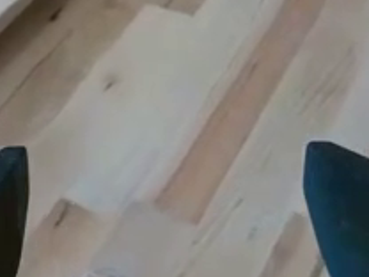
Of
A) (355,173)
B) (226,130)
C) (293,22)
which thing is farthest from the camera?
(293,22)

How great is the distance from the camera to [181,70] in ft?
1.38

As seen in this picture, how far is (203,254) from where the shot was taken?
33.7 cm

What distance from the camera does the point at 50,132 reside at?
0.40 meters

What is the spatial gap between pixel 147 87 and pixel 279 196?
0.12m

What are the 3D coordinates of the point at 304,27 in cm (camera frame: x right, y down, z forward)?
(8.6, -8.2, 42.9)

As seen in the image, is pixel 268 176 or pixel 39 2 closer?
pixel 268 176

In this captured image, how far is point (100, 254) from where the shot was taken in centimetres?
34.4

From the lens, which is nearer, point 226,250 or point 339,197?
point 339,197

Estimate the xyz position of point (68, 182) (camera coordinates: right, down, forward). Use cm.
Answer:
(-7.7, 2.8, 37.6)

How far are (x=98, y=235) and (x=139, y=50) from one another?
154 mm

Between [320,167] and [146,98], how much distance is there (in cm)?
31.1

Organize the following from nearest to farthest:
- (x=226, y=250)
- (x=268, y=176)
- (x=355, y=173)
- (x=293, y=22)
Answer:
(x=355, y=173) → (x=226, y=250) → (x=268, y=176) → (x=293, y=22)

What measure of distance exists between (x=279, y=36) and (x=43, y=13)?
0.20 metres

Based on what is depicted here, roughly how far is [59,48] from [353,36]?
0.22 meters

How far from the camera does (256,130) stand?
381 millimetres

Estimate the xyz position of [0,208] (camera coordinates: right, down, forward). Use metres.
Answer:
(-0.028, 0.011, 0.087)

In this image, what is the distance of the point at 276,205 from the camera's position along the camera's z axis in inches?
13.74

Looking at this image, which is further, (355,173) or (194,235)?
(194,235)

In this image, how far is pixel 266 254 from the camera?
333mm

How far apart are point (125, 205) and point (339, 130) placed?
0.14 m

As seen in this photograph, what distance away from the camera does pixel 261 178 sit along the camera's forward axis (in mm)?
360

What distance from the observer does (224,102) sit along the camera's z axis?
1.308 feet
